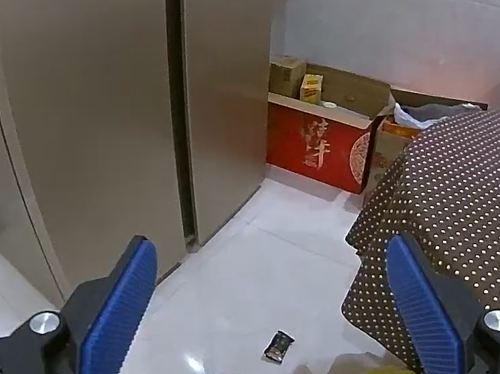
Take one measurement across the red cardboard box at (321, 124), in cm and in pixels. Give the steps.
Real span ≈ 45.4 cm
Edge pixels: (304, 175), (341, 70)
Apparent span = sqrt((341 - 304)^2 + (175 - 70)^2) = 111 px
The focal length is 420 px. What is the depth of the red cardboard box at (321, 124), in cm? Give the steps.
Depth = focal length * real span / apparent span = 420 * 45.4 / 111 = 171.8 cm
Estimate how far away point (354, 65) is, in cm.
165.2
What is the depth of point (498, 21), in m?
1.275
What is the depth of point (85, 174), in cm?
82.2
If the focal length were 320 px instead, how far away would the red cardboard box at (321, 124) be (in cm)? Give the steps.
Depth = focal length * real span / apparent span = 320 * 45.4 / 111 = 130.9 cm
